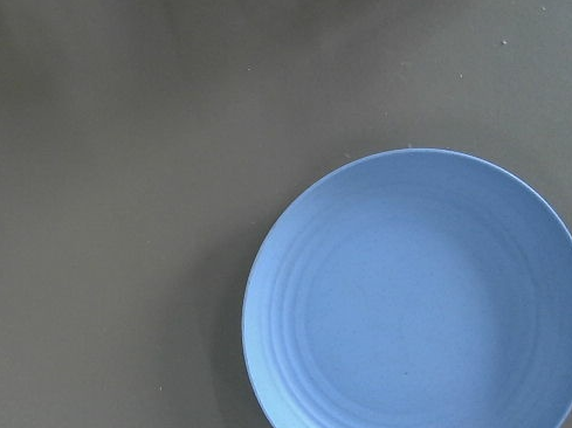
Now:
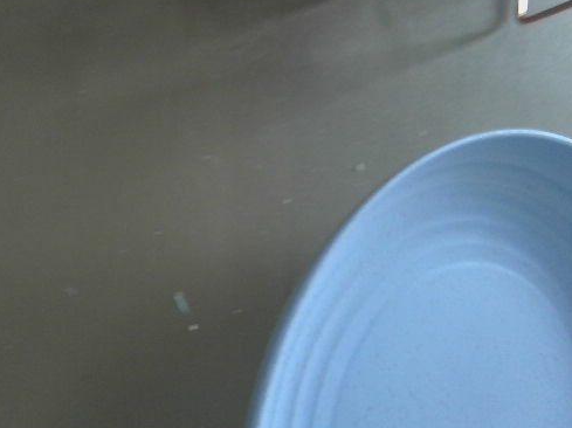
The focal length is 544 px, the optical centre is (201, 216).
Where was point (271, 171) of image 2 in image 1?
[445, 62]
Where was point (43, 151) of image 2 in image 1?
[311, 89]
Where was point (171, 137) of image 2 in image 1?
[379, 60]
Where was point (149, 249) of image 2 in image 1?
[383, 128]
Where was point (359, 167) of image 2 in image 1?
[503, 43]
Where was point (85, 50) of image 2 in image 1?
[319, 26]
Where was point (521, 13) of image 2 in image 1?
out of view
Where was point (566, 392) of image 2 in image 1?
out of view
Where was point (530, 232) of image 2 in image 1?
out of view
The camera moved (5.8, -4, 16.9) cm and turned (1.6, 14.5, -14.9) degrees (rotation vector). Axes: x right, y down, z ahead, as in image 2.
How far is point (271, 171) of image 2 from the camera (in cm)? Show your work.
In image 1: (445, 62)
Lens distortion: small
Corrected for the turn = (445, 62) rotated by (-1.6, -14.5, 14.9) degrees = (320, 135)
Parallax in x = 320 - 271 = 49 px
Pixels from centre = 320 - 201 = 119 px
Depth = (focal length × move right - pixels from centre × move ahead) / parallax = (544 × 5.8 - 119 × 16.9) / 49 = (3155.2 - 2011.1) / 49 = 1144.1 / 49 = 23.3 cm
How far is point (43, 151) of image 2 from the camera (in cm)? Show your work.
In image 1: (311, 89)
Lens distortion: small
Corrected for the turn = (311, 89) rotated by (-1.6, -14.5, 14.9) degrees = (199, 122)
Parallax in x = 199 - 43 = 156 px
Pixels from centre = 199 - 201 = -2 px
Depth = (focal length × move right - pixels from centre × move ahead) / parallax = (544 × 5.8 - (-2) × 16.9) / 156 = (3155.2 - (-33.8)) / 156 = 3189 / 156 = 20.4 cm
